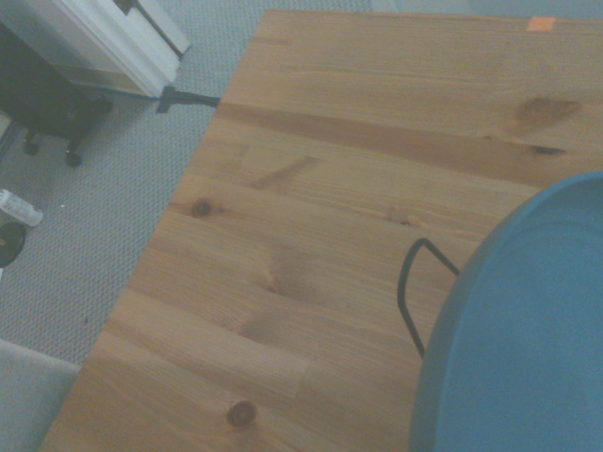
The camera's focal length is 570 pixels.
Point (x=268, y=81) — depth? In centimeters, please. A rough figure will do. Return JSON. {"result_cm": 64}
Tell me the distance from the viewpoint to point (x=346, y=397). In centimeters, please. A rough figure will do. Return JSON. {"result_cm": 45}
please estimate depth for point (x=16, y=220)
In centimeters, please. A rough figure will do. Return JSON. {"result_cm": 195}
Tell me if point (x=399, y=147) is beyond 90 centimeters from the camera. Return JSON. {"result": false}
